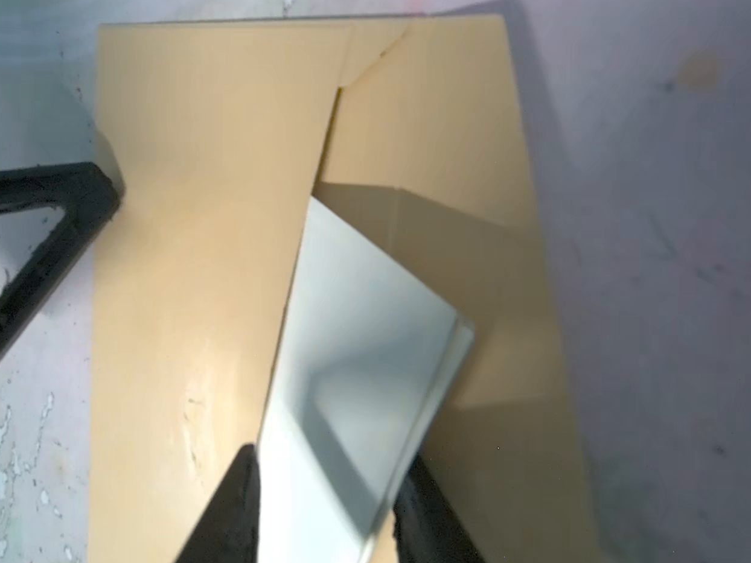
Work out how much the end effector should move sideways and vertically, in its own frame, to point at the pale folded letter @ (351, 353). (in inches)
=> It's 0.3 inches right and 0.8 inches up.
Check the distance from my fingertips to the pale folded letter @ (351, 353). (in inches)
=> About 1.0 inches straight-line.
